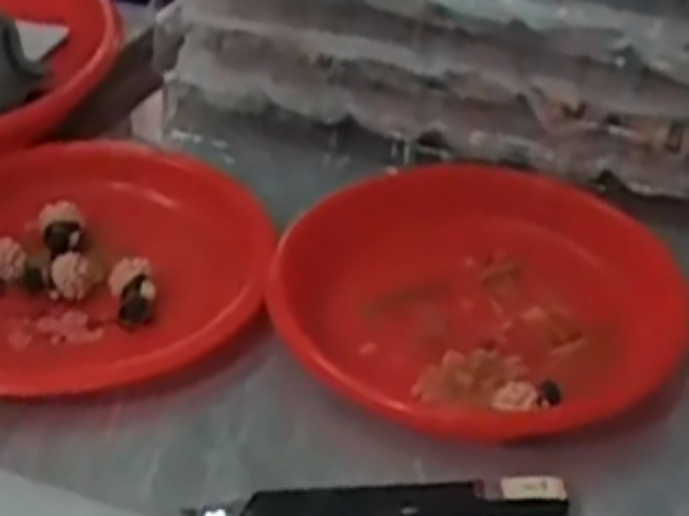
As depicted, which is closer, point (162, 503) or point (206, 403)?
point (162, 503)

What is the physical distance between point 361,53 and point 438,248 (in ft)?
0.38

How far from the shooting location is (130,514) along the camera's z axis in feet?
1.50

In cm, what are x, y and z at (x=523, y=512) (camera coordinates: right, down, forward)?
(6.6, 9.4, 45.4)

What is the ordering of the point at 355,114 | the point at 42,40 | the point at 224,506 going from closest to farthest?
the point at 224,506
the point at 355,114
the point at 42,40

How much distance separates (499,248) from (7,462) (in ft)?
0.82

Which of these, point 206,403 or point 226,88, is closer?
point 206,403

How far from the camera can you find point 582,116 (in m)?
0.61

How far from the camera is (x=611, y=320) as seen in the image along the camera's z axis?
1.783ft

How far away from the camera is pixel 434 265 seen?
58.4cm

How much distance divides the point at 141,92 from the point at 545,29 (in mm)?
234

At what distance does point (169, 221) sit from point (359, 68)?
129mm

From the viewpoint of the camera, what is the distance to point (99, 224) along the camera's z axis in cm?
60.5

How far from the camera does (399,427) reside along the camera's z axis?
0.48 metres

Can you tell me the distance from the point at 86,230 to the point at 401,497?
0.749 ft

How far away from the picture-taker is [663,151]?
1.996 ft

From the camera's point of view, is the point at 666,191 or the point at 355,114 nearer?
the point at 666,191

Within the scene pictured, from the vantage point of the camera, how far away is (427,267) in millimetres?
582

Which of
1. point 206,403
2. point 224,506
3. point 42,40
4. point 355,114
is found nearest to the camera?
point 224,506

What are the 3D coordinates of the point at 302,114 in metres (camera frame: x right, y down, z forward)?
(-0.023, -0.078, 0.671)

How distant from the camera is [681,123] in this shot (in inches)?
23.23

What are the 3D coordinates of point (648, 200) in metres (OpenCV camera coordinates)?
(0.152, -0.029, 0.612)
